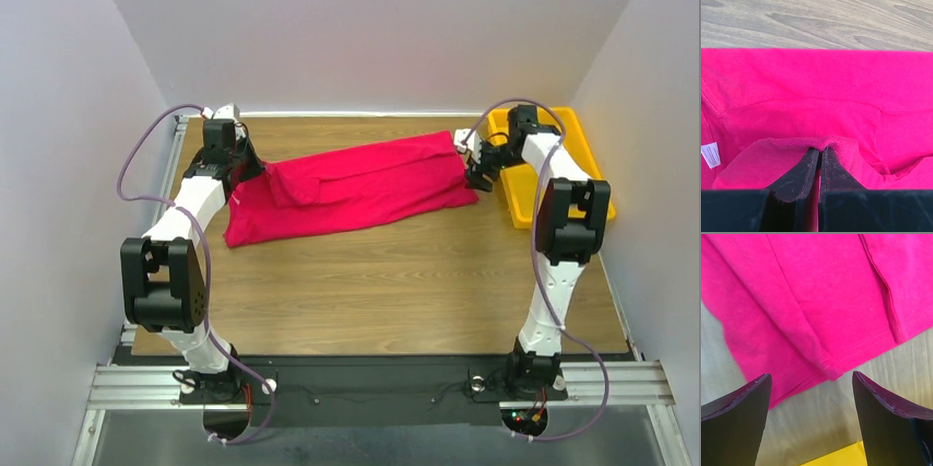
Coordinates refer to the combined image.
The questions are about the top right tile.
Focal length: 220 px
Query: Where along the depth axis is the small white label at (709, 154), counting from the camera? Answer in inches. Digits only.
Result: 9
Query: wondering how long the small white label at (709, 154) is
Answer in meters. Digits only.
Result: 0.03
